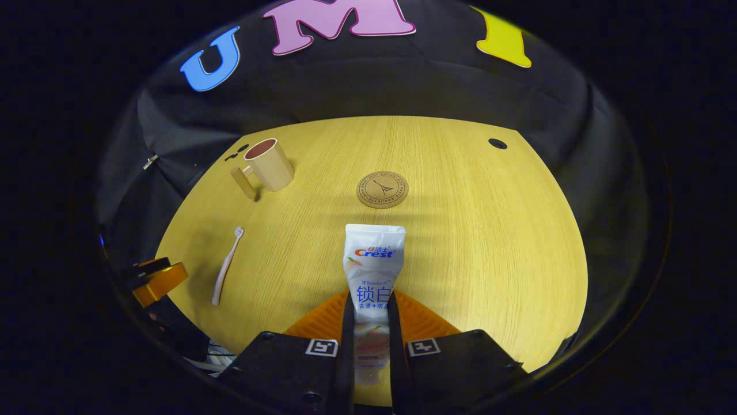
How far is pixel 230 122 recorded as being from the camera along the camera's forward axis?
0.510 m

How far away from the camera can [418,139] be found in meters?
0.428

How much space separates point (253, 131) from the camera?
589 millimetres

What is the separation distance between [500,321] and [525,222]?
0.203 m

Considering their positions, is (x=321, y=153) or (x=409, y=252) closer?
(x=409, y=252)

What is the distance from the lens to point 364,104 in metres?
0.484

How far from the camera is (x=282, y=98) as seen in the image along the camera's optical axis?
445 mm

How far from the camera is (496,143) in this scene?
39.4 cm

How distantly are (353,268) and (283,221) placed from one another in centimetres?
22.7

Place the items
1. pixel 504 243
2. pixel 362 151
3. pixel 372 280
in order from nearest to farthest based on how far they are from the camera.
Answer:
1. pixel 372 280
2. pixel 504 243
3. pixel 362 151

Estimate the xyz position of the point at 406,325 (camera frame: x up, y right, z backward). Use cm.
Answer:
(-7.5, 2.2, -8.9)

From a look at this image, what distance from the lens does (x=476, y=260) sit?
8.87 inches

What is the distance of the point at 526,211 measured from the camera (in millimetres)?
261

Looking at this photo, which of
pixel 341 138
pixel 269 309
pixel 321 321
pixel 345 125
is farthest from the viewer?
pixel 345 125

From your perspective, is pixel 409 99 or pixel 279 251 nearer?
pixel 279 251

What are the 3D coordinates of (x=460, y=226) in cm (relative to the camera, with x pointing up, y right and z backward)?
(-2.5, 14.2, -26.4)

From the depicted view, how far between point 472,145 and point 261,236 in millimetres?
531

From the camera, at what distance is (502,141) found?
1.313 feet

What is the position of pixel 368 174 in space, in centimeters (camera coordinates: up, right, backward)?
(8.4, -0.2, -35.7)

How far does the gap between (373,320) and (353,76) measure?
1.887ft

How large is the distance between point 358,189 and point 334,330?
0.279 metres

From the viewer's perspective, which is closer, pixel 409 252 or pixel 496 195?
pixel 409 252

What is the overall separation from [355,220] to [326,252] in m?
0.074
